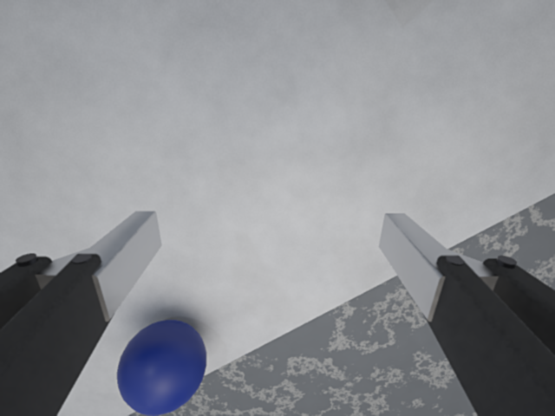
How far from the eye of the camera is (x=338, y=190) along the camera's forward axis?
0.21 metres

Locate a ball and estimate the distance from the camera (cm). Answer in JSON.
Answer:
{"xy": [161, 367], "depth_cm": 19.8}

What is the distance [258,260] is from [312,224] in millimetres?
53

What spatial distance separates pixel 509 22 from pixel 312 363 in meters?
1.34

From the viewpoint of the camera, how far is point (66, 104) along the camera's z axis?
18.2 cm

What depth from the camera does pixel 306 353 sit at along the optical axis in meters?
1.22

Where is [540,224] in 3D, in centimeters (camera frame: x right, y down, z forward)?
(93.9, 6.0, 100.5)

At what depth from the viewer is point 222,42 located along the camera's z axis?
0.561 feet

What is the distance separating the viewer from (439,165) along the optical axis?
203 mm

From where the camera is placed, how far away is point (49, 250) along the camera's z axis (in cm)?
22.3

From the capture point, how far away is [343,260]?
0.762 ft

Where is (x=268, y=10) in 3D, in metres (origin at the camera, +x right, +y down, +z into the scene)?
(-0.005, -0.116, 0.165)

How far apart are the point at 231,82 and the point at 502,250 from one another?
1244mm

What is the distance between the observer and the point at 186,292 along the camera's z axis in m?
0.24

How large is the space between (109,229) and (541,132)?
1.052 ft

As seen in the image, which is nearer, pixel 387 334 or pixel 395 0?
pixel 395 0

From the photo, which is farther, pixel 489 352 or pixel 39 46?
pixel 39 46

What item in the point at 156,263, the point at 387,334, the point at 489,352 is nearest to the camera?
the point at 489,352
